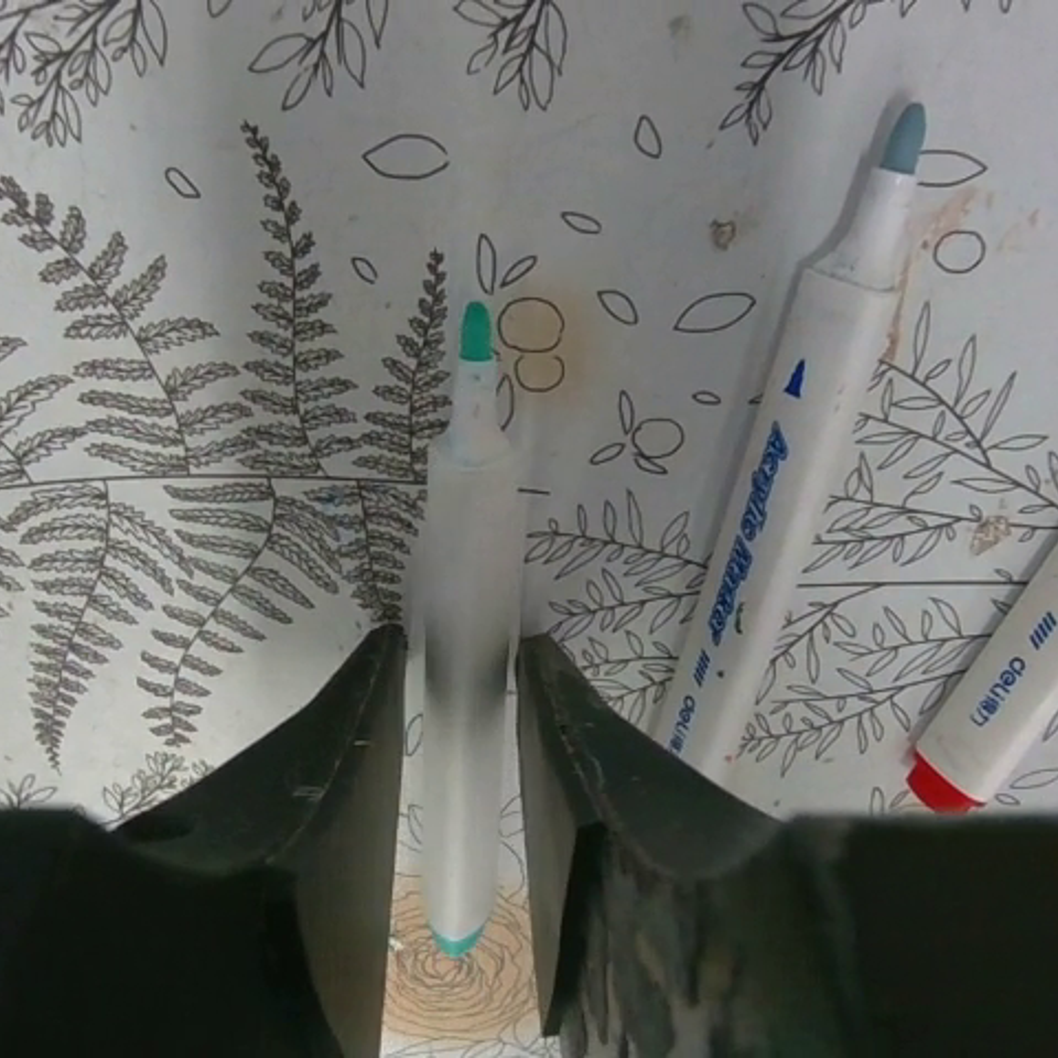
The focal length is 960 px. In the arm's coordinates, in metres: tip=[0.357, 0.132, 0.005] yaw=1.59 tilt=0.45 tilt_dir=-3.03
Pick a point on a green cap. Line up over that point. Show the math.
Green cap: at (474, 340)
Where the gripper would land: (462, 656)
Offset right in the image ≈ 0.002 m
Offset up in the image ≈ 0.050 m
Image right, in the arm's axes = (cos(yaw), sin(yaw)) = (cos(1.59), sin(1.59)) = (-0.019, 1.000)
Image up, in the arm's axes = (-sin(yaw), cos(yaw)) = (-1.000, -0.019)
Move = offset right · image right + offset up · image up = 0.002 · (-0.019, 1.000) + 0.050 · (-1.000, -0.019) = (-0.050, 0.001) m
New position = tip + move = (0.357, 0.132) + (-0.050, 0.001) = (0.307, 0.133) m
Length of the move = √((-0.050)² + 0.001²) = 0.050 m
Lined up before moving (within 0.02 m)? 0.050 ≥ 0.02, so no
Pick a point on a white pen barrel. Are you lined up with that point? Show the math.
White pen barrel: at (468, 538)
Where the gripper would land: (462, 656)
Offset right in the image ≈ 0.000 m
Offset up in the image ≈ 0.023 m
Image right, in the arm's axes = (cos(yaw), sin(yaw)) = (cos(1.59), sin(1.59)) = (-0.019, 1.000)
Image up, in the arm's axes = (-sin(yaw), cos(yaw)) = (-1.000, -0.019)
Move = offset right · image right + offset up · image up = 0.000 · (-0.019, 1.000) + 0.023 · (-1.000, -0.019) = (-0.023, 0.000) m
New position = tip + move = (0.357, 0.132) + (-0.023, 0.000) = (0.334, 0.132) m
Length of the move = √((-0.023)² + 0.000²) = 0.023 m
Lined up (within 0.02 m)? 0.023 ≥ 0.02, so no
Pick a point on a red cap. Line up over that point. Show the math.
Red cap: at (935, 792)
Where the gripper would land: (462, 656)
Offset right in the image ≈ 0.075 m
Offset up in the image ≈ -0.021 m
Image right, in the arm's axes = (cos(yaw), sin(yaw)) = (cos(1.59), sin(1.59)) = (-0.019, 1.000)
Image up, in the arm's axes = (-sin(yaw), cos(yaw)) = (-1.000, -0.019)
Move = offset right · image right + offset up · image up = 0.075 · (-0.019, 1.000) + (-0.021) · (-1.000, -0.019) = (0.020, 0.075) m
New position = tip + move = (0.357, 0.132) + (0.020, 0.075) = (0.377, 0.207) m
Length of the move = √(0.020² + 0.075²) = 0.078 m
Lined up before moving (within 0.02 m)? 0.078 ≥ 0.02, so no
